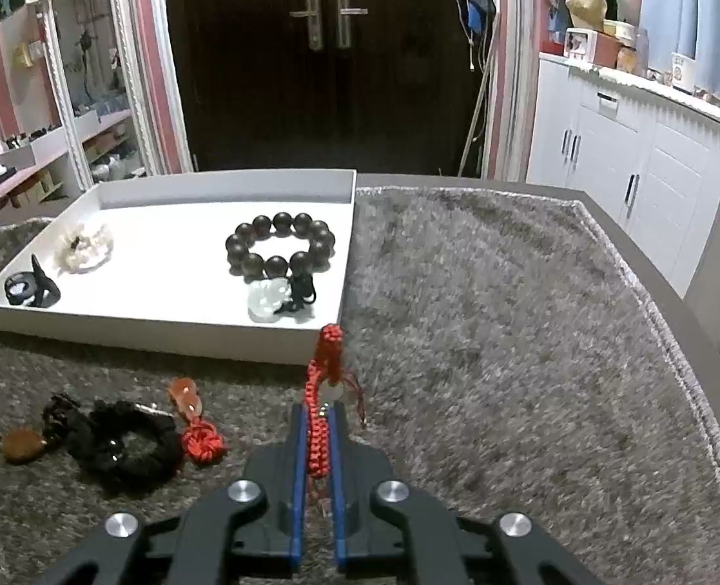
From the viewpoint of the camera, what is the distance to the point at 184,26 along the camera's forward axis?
136.5 centimetres

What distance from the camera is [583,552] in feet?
0.459

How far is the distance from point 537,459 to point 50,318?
332mm

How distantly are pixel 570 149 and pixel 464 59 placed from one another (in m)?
0.701

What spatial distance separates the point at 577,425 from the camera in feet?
0.657

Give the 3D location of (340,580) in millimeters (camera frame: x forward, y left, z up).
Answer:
(137, 5, -122)

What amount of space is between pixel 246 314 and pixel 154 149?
1.533 metres

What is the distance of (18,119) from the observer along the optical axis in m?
1.210

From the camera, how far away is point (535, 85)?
4.304 ft

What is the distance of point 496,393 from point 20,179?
1654mm

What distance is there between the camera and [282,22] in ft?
4.614

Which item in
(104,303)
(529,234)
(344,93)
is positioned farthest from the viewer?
(344,93)

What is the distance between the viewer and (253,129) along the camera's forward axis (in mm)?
1708

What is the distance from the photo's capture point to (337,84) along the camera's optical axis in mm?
1592

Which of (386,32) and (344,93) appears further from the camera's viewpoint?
(344,93)

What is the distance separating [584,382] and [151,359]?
288 mm

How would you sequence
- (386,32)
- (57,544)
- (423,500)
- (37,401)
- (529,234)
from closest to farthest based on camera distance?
(423,500) < (57,544) < (37,401) < (529,234) < (386,32)

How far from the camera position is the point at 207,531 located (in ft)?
0.184

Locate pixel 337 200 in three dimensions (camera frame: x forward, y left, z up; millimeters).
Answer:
(411, 23, 98)

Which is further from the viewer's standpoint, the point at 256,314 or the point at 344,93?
the point at 344,93

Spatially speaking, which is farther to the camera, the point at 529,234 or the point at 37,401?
the point at 529,234

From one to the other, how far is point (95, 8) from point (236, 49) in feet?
2.363

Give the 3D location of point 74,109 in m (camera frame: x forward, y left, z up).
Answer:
(1.336, 1.279, 0.875)
